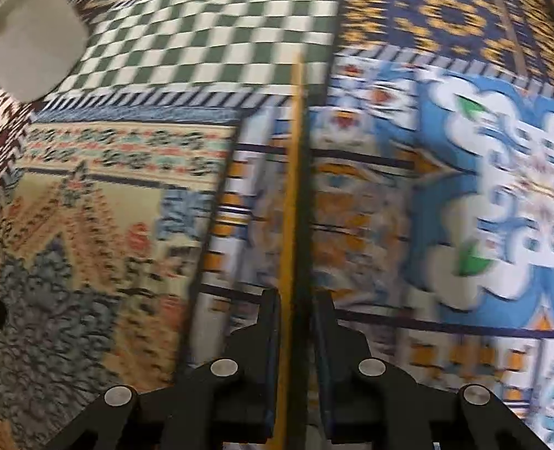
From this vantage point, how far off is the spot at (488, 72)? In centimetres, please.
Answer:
14.7 centimetres.
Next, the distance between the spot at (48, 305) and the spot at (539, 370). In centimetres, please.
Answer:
24.0 centimetres.
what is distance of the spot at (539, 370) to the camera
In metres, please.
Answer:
0.102 metres.
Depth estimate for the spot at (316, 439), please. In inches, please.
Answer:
4.5 inches.
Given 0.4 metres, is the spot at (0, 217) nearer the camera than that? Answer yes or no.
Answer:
Yes.
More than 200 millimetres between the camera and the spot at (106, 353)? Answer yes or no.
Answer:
No.
